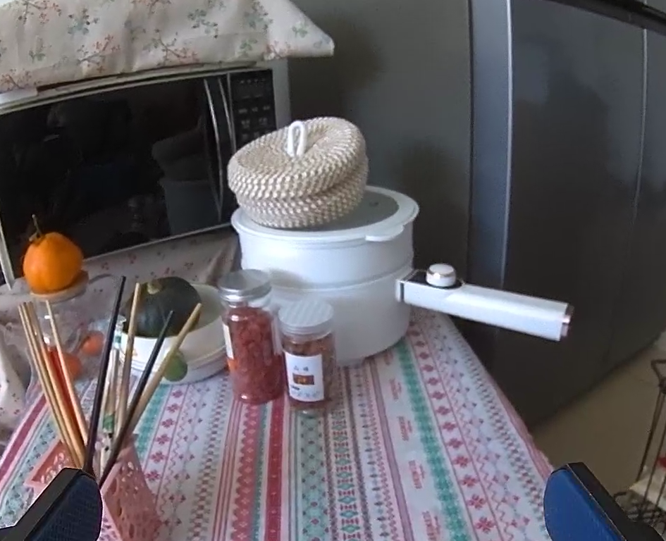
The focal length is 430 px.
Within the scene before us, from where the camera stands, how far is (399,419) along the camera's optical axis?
55.5 centimetres

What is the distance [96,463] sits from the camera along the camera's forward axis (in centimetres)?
38.9

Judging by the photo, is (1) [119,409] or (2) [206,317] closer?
(1) [119,409]

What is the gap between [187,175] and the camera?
772 millimetres

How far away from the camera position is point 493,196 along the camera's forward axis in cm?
70.7

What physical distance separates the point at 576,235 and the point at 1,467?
2.976 feet

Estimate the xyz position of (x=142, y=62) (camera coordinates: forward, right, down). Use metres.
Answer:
(0.661, -0.266, -0.299)

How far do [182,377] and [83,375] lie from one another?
190 millimetres

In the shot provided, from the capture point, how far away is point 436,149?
0.778m

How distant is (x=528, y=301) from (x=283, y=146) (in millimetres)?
356

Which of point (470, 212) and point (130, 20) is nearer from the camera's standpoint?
point (130, 20)

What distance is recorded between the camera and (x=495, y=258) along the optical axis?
73.1cm

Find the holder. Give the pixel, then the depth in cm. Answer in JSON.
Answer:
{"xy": [127, 506], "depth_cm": 36.6}

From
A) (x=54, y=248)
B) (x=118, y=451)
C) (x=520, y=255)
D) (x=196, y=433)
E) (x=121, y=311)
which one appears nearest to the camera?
(x=118, y=451)

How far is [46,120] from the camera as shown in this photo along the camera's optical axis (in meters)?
0.623

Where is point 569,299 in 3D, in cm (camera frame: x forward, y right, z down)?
(86.3, 42.2, 4.7)

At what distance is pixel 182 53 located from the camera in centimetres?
68.1

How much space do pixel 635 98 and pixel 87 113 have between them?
934 millimetres
